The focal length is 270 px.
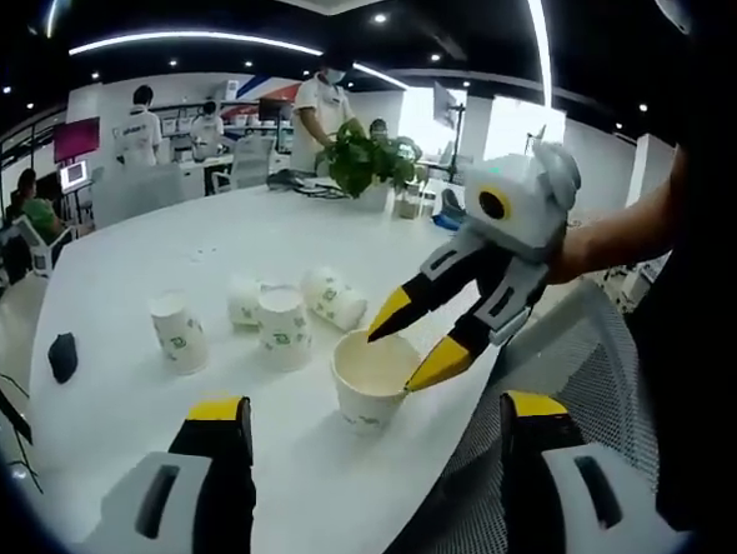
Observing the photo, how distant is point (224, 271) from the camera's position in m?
0.467

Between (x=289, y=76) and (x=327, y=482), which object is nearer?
(x=327, y=482)

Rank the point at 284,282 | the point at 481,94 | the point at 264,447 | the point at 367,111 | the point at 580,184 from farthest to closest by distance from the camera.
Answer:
the point at 367,111, the point at 481,94, the point at 284,282, the point at 264,447, the point at 580,184

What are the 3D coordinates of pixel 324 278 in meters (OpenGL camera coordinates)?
(-0.062, -0.002, -0.365)

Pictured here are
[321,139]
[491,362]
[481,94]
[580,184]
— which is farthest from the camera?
[481,94]

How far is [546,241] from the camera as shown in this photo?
0.151 meters

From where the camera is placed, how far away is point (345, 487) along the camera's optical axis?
0.181m

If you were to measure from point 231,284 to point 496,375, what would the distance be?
1.328 feet

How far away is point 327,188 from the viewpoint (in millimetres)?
1183

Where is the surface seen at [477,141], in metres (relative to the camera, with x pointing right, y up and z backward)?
(2.302, 2.851, -4.720)

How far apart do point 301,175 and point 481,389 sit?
1.308m

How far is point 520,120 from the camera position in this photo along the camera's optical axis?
4052 mm

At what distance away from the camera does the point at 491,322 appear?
0.165 m

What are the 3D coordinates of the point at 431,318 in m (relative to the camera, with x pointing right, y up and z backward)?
(0.102, -0.067, -0.417)

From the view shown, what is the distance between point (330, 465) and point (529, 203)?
0.268m

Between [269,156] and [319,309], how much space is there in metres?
2.470

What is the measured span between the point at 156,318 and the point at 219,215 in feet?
2.137

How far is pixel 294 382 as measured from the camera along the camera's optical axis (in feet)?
0.926

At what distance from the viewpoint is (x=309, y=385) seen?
28.1cm

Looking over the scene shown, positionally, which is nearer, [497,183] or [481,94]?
[497,183]

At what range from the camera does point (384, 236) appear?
0.711 m

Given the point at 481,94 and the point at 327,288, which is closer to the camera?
the point at 327,288

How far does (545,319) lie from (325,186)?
3.637 ft
